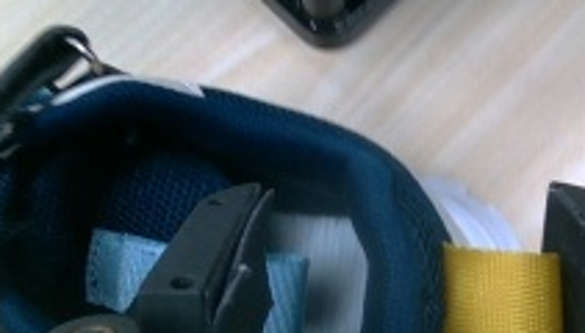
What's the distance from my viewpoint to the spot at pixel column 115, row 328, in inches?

Roughly 2.8 inches.

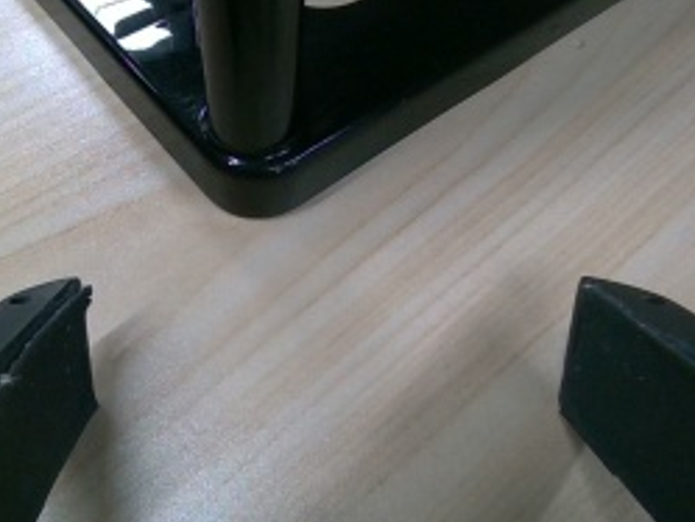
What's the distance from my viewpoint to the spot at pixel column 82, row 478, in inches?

Roughly 3.6 inches.

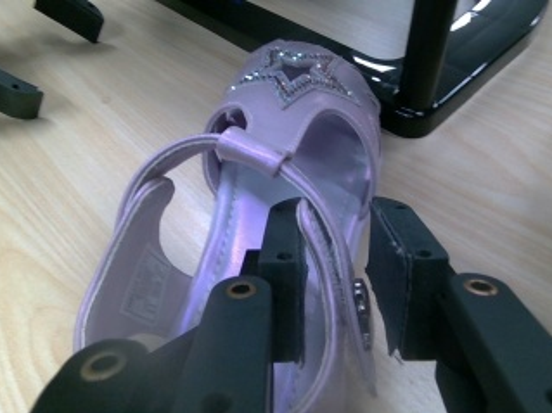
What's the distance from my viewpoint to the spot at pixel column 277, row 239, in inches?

Roughly 3.2 inches.

